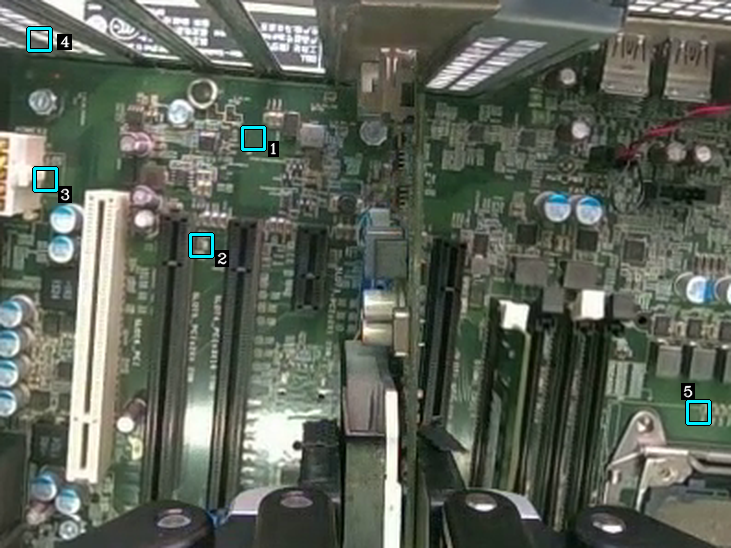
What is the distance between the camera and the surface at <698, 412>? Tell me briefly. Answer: 23.1 cm, roughly.
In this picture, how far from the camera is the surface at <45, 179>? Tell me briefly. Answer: 21.3 cm.
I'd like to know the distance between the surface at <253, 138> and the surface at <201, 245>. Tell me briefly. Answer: 3.6 cm
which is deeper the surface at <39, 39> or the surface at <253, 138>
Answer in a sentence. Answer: I think the surface at <253, 138>.
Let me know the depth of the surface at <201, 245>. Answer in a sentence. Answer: The depth is 21.8 cm.
